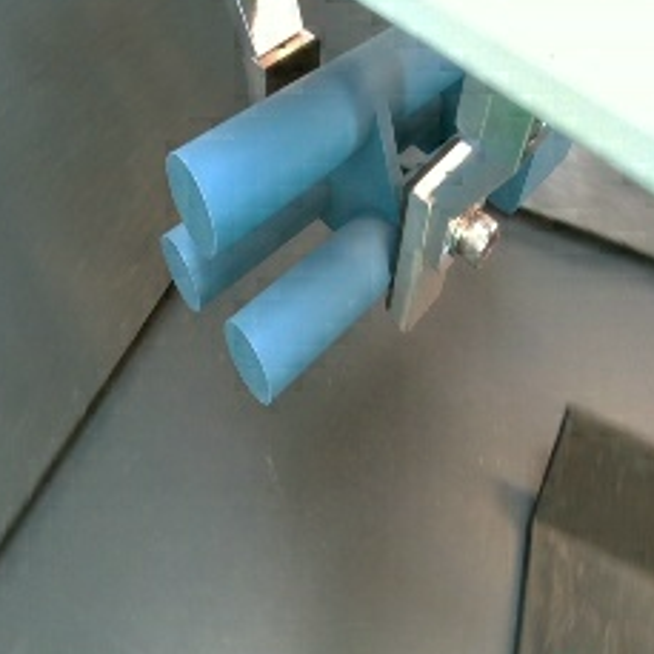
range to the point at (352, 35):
30.1 cm.
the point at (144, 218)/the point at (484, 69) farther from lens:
The point at (144, 218).
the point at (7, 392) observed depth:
19.2 cm.
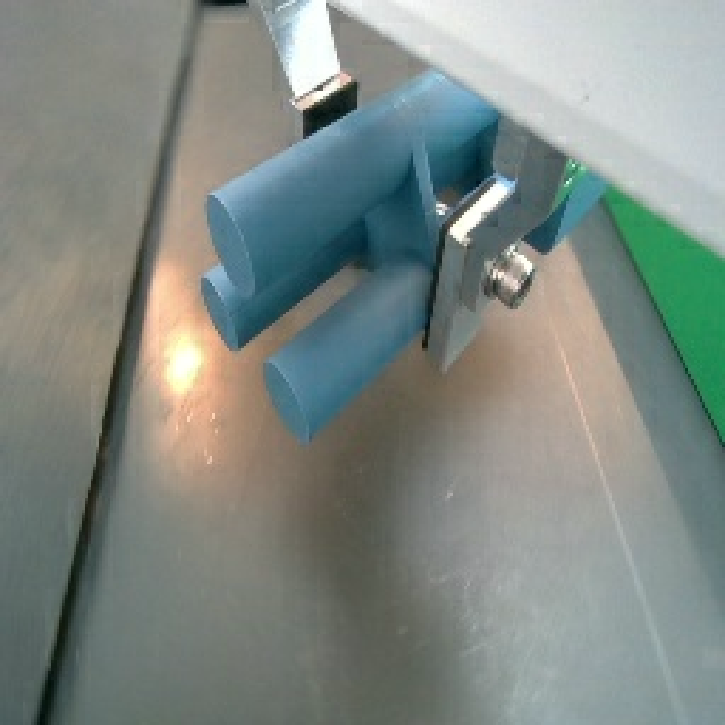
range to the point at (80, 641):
18.9 cm.
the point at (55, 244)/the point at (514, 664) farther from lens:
The point at (55, 244).
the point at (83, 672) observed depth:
18.4 cm.
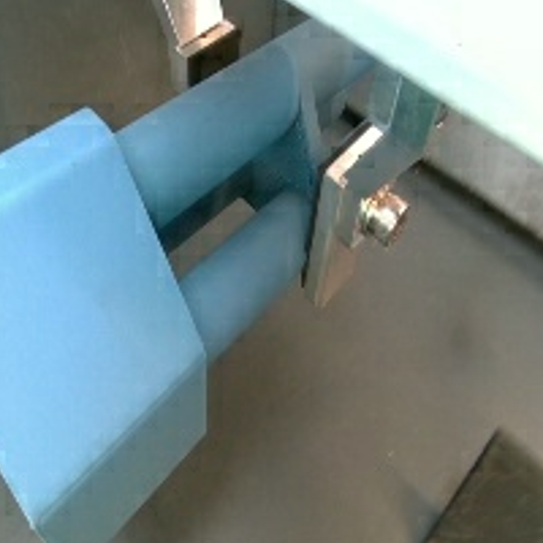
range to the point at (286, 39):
13.8 cm.
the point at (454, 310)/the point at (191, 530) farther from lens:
The point at (454, 310).
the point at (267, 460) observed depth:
17.8 cm.
